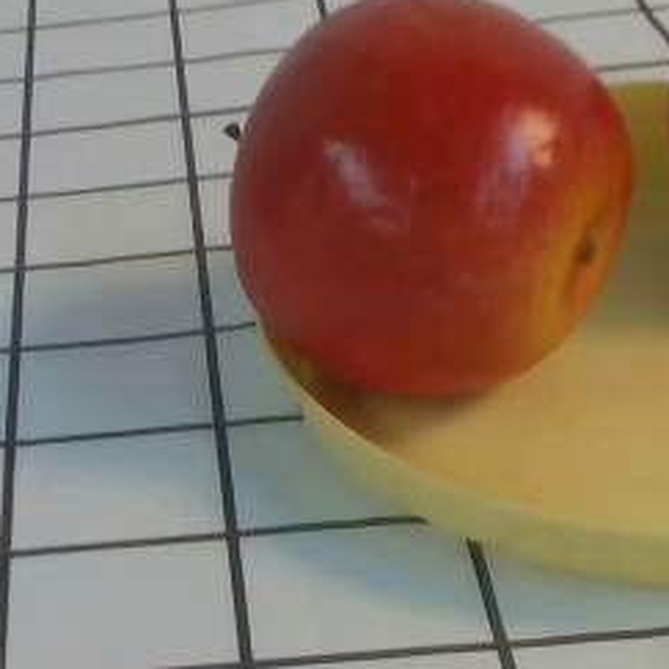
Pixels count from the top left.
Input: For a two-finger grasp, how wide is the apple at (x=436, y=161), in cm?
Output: approximately 8.1 cm
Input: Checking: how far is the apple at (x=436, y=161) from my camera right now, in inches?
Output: approximately 12.6 in
